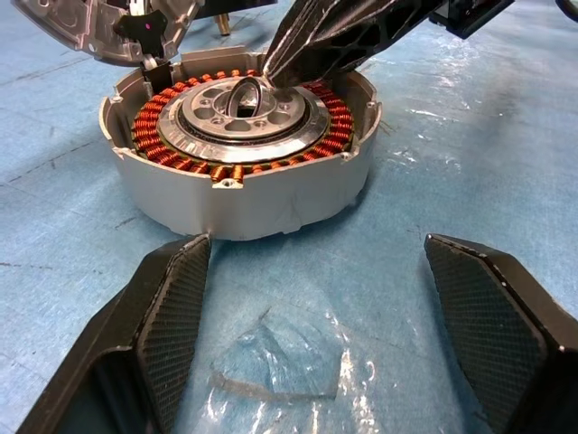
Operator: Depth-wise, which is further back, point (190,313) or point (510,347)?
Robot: Point (190,313).
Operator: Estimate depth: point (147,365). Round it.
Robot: Roughly 6 cm.
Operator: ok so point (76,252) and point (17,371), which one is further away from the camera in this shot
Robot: Point (76,252).
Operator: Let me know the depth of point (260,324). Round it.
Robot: Roughly 10 cm.
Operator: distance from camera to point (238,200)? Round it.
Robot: Roughly 10 cm.
